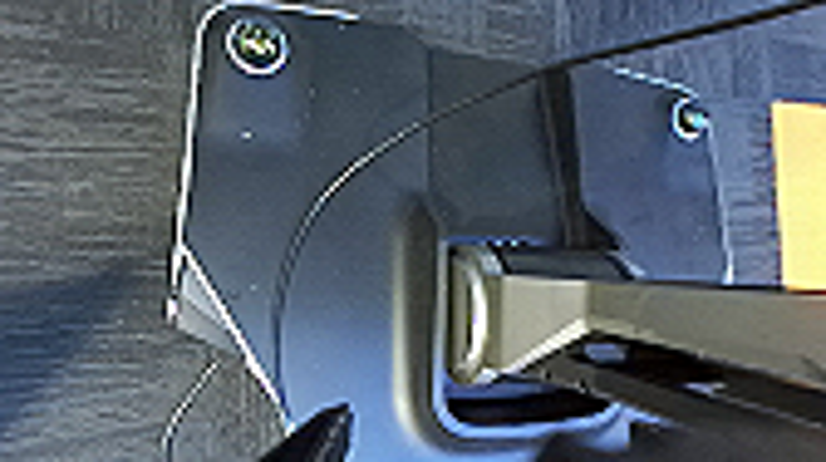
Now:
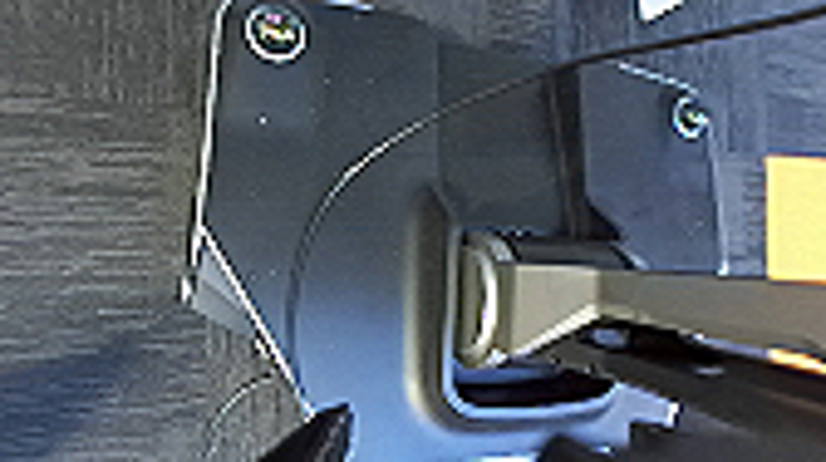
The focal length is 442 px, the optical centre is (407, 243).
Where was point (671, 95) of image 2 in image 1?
[669, 98]
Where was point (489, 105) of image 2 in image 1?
[480, 111]
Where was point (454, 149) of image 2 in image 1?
[445, 159]
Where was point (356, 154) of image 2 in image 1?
[341, 165]
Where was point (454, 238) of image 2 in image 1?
[443, 250]
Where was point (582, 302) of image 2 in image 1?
[571, 316]
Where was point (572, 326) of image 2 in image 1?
[563, 341]
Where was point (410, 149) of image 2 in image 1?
[397, 159]
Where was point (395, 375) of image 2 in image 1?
[384, 394]
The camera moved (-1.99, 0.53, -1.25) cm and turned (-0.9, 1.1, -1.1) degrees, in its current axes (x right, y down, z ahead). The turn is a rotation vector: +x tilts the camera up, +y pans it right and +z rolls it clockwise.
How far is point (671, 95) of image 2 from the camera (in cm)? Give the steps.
Same point in image 1: (669, 98)
Lens distortion: small
Corrected for the turn = (669, 98) rotated by (0.9, -1.1, 1.1) degrees = (662, 97)
Parallax in x = 662 - 671 = -9 px, too small to triangulate
Depth: about 60.8 cm
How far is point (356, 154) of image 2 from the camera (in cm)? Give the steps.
Same point in image 1: (341, 165)
Lens distortion: small
Corrected for the turn = (341, 165) rotated by (0.9, -1.1, 1.1) degrees = (334, 156)
Parallax in x = 334 - 356 = -22 px
Pixels from centre = 334 - 407 = -73 px
Depth = (focal length * move right - pixels from centre * move ahead) / parallax = (442 * (-1.99) - (-73) * (-1.25)) / (-22) = (-879.58 - 91.25) / (-22) = -970.83 / (-22) = 44.1 cm
